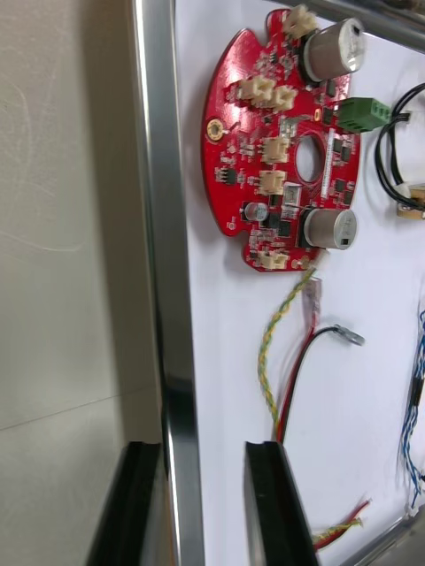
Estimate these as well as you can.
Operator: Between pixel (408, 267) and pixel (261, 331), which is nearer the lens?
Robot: Pixel (261, 331) is nearer.
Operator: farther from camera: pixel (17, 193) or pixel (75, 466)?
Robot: I'd go with pixel (75, 466).
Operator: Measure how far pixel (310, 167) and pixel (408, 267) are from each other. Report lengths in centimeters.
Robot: Looks like 10.4 centimeters.
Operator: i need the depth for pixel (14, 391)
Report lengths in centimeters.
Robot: I'd estimate 10.9 centimeters.
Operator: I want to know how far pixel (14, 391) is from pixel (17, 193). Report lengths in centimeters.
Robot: Estimated: 6.1 centimeters.
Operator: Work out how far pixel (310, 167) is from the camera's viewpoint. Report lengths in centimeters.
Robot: The depth is 15.4 centimeters.
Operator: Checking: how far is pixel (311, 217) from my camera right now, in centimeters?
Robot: Looks like 15.1 centimeters.
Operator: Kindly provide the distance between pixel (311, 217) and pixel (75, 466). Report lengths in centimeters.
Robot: Close to 13.5 centimeters.
